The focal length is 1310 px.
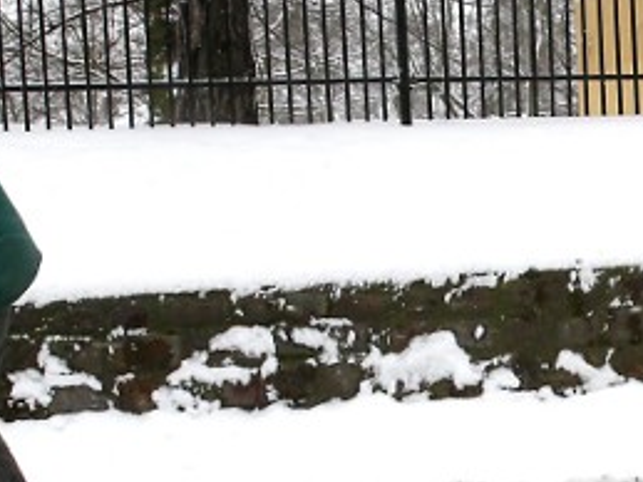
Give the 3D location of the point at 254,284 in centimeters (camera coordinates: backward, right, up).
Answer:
(-621, -32, -20)

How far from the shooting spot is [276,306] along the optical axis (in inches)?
245

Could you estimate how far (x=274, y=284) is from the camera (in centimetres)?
624

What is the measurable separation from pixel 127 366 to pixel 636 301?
8.70 ft

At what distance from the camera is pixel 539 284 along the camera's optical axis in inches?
265

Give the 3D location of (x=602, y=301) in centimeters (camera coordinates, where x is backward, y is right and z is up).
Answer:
(-684, 139, -31)

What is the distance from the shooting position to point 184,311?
19.9 feet

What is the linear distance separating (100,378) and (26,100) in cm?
188

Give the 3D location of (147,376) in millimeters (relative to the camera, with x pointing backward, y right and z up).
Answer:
(-6011, -801, -625)

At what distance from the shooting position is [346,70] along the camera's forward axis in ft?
24.9

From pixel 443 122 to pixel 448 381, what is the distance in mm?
2197

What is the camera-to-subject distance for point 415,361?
21.2 ft

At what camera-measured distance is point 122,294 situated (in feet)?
19.7

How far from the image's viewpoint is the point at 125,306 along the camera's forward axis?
5.99 m

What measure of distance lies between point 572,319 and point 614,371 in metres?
0.35

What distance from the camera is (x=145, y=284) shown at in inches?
239

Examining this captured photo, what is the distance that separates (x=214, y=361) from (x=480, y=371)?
1344mm
